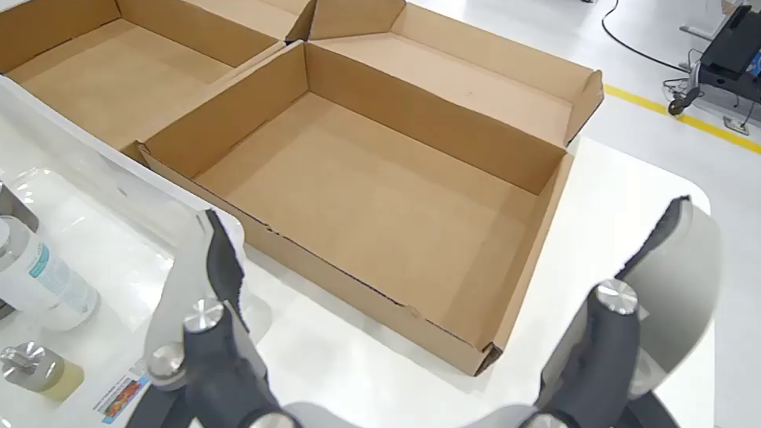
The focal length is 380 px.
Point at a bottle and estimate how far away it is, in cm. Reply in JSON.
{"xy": [30, 365], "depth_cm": 21.0}
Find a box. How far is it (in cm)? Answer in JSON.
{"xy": [410, 202], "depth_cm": 37.8}
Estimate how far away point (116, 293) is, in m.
0.288
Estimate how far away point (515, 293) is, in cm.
25.6
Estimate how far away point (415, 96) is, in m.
0.405
